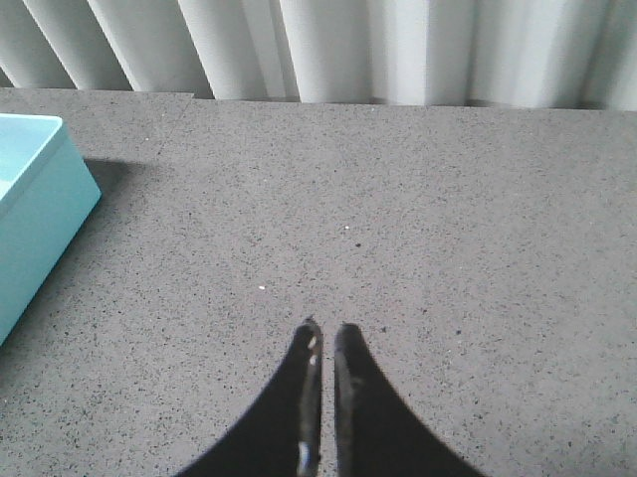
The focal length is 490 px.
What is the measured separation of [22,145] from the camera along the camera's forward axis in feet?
1.780

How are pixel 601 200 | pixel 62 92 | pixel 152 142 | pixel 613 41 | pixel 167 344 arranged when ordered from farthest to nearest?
pixel 62 92
pixel 152 142
pixel 613 41
pixel 601 200
pixel 167 344

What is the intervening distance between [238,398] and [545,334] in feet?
0.811

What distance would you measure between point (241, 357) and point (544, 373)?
23.8 cm

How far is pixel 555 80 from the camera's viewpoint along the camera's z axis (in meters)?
0.534

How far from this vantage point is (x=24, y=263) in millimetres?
457

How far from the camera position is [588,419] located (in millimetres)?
341

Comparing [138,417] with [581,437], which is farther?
[138,417]

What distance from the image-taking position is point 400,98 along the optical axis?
1.981ft

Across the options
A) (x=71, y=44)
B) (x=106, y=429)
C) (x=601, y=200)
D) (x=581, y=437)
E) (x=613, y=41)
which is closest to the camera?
(x=581, y=437)

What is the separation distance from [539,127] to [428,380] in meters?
0.314

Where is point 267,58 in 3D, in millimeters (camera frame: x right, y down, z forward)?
(-70, -217, 625)

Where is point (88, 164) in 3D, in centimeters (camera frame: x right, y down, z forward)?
(-28.8, -7.8, 60.4)

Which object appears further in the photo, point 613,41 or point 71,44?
point 71,44

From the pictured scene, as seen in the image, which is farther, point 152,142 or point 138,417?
point 152,142

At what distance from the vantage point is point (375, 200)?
50.1cm

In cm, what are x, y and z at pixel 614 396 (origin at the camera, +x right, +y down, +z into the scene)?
(20.7, 11.9, 34.9)

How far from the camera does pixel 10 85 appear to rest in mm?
770

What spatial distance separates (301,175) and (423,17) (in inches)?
8.15

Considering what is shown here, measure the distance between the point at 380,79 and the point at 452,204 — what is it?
20.7 centimetres

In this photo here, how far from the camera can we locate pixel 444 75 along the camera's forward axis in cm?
56.5

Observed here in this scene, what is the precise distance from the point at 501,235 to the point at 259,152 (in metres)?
0.287

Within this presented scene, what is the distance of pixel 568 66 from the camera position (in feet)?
1.713
